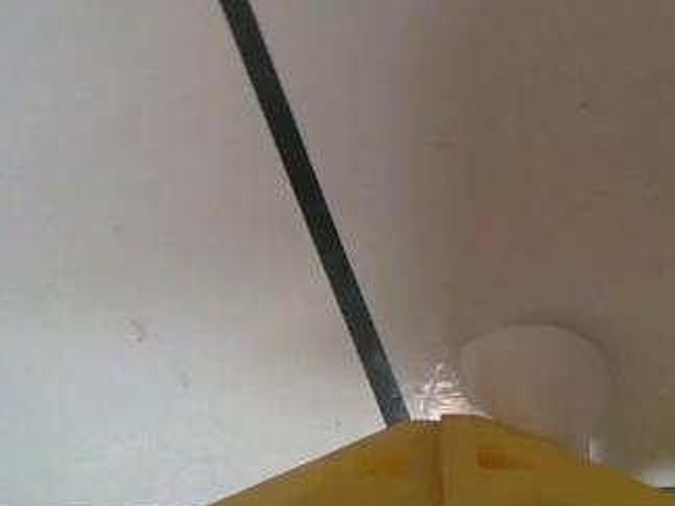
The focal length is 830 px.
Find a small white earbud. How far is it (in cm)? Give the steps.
Pixel: (534, 380)
Opposite edges: (465, 347), (610, 405)
Span in pixels = √((610 - 465)² + (405 - 347)²) = 156 px
Real span ≈ 1.8 cm
Depth = focal length · real span / span in pixels = 830 · 1.8 / 156 = 9.6 cm
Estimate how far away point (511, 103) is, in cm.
8.6
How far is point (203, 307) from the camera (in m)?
0.111
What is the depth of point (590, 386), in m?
0.093
